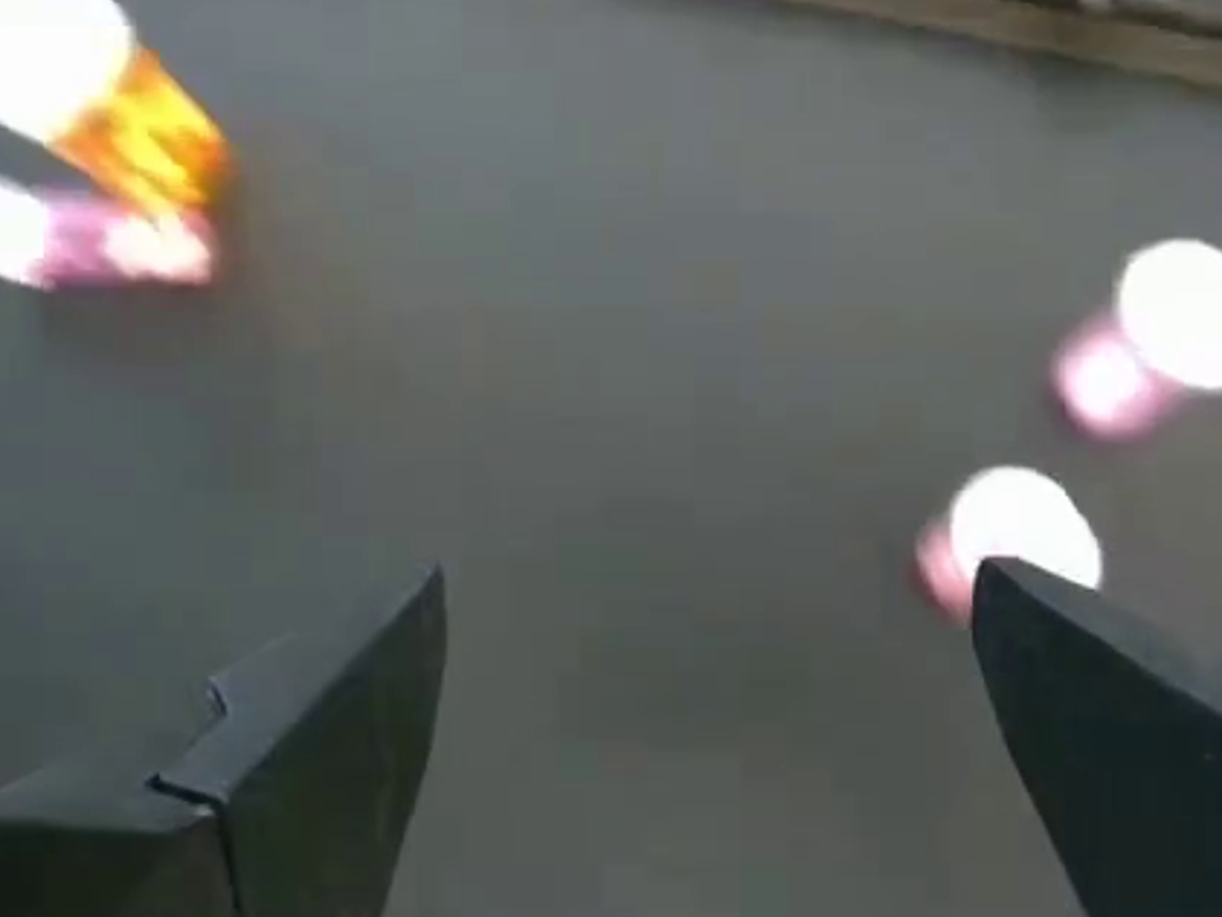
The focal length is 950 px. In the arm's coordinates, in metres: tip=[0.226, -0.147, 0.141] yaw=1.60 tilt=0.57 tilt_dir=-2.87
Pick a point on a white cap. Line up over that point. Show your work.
White cap: at (1191, 309)
Spot straight below the gripper: (768, 627)
Error right in the image: about 0.094 m
Error up in the image: about 0.066 m
Image right, in the arm's axes = (cos(yaw), sin(yaw)) = (cos(1.60), sin(1.60)) = (-0.029, 1.000)
Image up, in the arm's axes = (-sin(yaw), cos(yaw)) = (-1.000, -0.029)
Move = error right * image right + error up * image up = 0.094 * (-0.029, 1.000) + 0.066 * (-1.000, -0.029) = (-0.069, 0.092) m
Goal = tip + move = (0.226, -0.147) + (-0.069, 0.092) = (0.157, -0.055) m
Distance to move = sqrt((-0.069)^2 + 0.092^2) = 0.115 m
Lined up before moving (within 0.02 m)? 0.115 >= 0.02, so no
